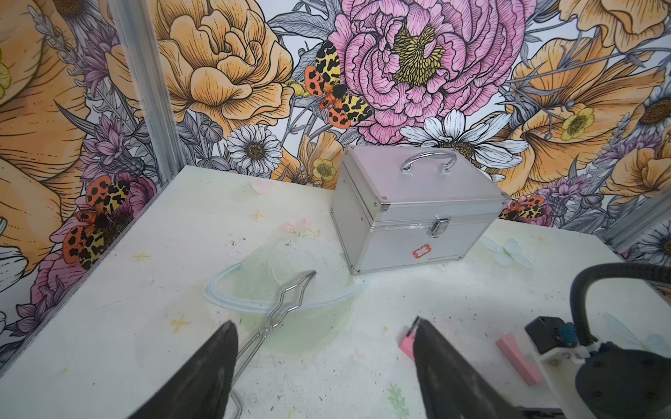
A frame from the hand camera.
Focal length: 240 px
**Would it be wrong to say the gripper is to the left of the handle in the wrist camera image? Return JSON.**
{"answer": "no"}

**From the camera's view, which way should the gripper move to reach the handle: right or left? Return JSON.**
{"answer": "right"}

